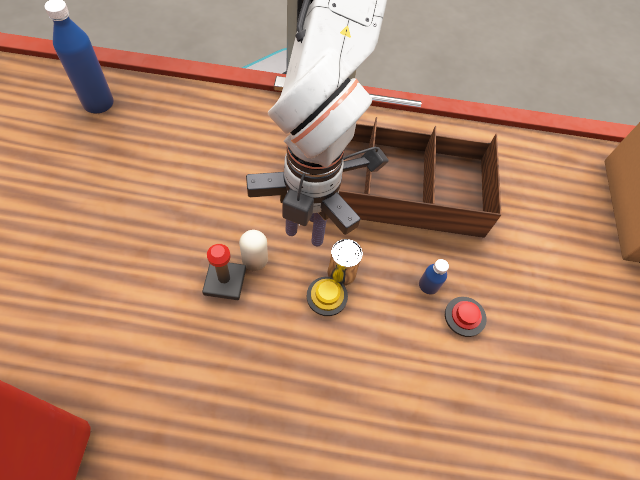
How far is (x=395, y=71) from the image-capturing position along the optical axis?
2.286 m

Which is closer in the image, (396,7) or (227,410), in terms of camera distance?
(227,410)

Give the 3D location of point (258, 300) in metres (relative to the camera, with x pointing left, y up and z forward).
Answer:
(0.101, -0.099, 0.819)

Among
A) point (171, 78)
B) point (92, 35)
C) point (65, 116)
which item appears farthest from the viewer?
point (92, 35)

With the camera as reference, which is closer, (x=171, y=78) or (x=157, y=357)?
(x=157, y=357)

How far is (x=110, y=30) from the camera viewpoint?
7.495 feet

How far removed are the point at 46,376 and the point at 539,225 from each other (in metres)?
0.864

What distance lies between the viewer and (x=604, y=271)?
89.1cm

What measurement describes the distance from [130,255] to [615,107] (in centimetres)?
228.4

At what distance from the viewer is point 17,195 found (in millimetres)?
881

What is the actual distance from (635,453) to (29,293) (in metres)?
0.964

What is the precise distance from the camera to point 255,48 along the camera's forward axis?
229.4 centimetres

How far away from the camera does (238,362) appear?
76.8 cm

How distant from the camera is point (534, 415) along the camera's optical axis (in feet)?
2.498

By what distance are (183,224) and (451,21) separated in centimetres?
211.9

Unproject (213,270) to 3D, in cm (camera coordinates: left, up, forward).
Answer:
(17.4, -5.0, 81.7)

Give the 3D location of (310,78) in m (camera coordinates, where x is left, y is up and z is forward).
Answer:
(0.008, 0.144, 0.447)

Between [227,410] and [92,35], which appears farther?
[92,35]

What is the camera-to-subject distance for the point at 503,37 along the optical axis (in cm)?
245.2

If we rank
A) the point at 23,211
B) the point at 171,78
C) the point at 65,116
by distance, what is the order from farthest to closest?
the point at 171,78 > the point at 65,116 > the point at 23,211

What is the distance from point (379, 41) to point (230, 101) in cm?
157.8

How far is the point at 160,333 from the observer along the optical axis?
781mm

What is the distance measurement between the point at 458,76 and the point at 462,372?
1.840 meters
